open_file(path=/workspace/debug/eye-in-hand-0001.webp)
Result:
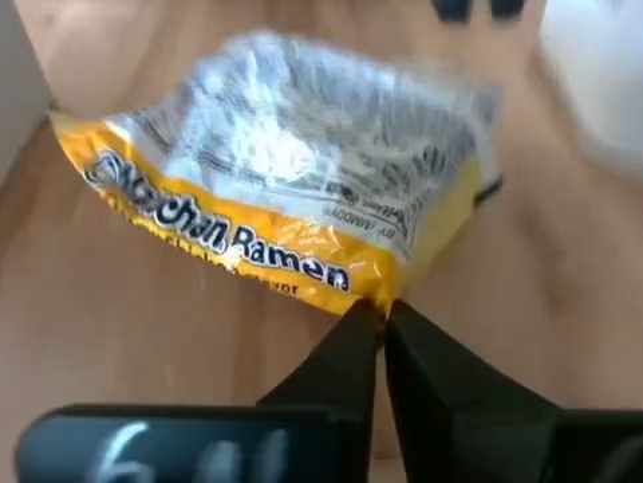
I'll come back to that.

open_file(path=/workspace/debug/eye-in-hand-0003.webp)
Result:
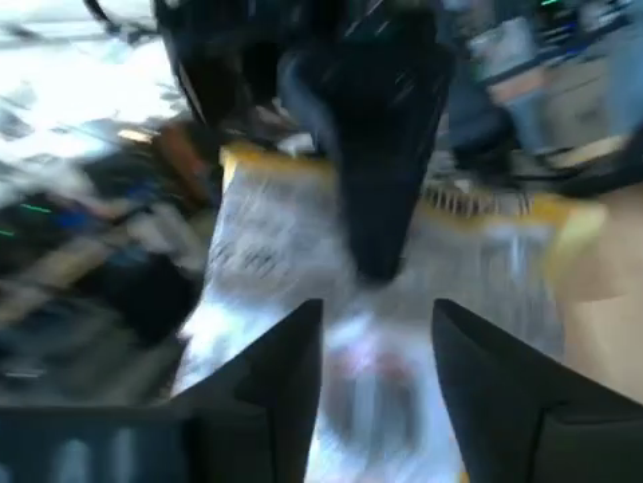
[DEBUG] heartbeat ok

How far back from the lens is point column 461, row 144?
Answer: Roughly 54 centimetres.
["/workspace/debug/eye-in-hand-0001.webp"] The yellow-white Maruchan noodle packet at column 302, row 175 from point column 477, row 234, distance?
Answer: Roughly 7 centimetres.
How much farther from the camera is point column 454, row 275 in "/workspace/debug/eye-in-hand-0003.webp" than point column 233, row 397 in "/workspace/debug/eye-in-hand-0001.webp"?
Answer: 3 centimetres.
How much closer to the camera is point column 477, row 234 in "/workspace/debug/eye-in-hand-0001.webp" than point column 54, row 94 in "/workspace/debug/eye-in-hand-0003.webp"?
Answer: 376 centimetres.
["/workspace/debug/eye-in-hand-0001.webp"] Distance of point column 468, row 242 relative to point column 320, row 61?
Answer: Roughly 8 centimetres.
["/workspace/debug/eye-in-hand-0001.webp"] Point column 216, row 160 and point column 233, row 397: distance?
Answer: Roughly 7 centimetres.
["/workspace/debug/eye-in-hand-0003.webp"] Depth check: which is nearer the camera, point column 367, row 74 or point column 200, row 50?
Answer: Point column 367, row 74.
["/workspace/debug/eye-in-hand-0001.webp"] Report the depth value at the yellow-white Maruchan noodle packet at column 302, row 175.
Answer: Roughly 13 centimetres.
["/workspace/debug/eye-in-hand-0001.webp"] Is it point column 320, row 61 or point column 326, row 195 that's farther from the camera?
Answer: Point column 320, row 61.
